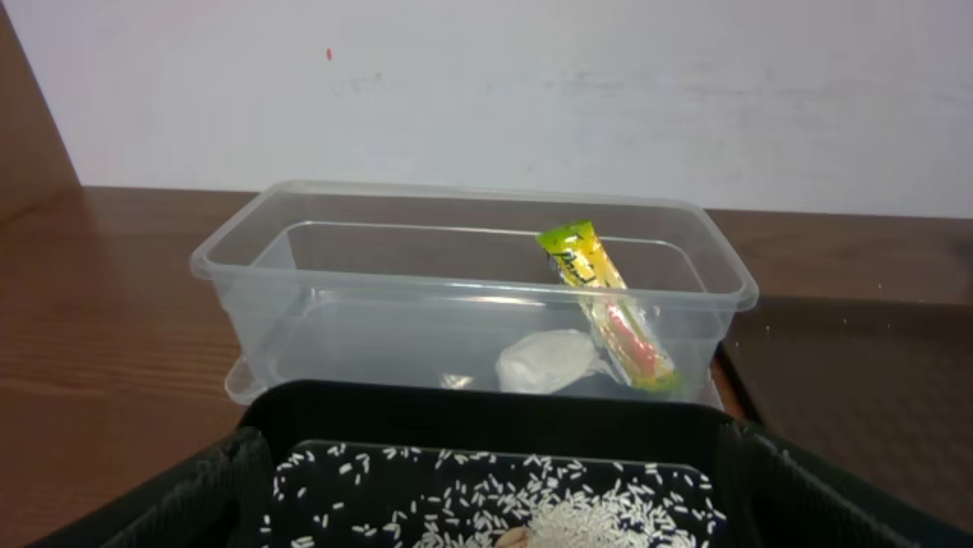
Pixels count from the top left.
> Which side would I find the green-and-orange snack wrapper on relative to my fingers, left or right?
right
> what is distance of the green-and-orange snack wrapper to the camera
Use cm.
~34.2 cm
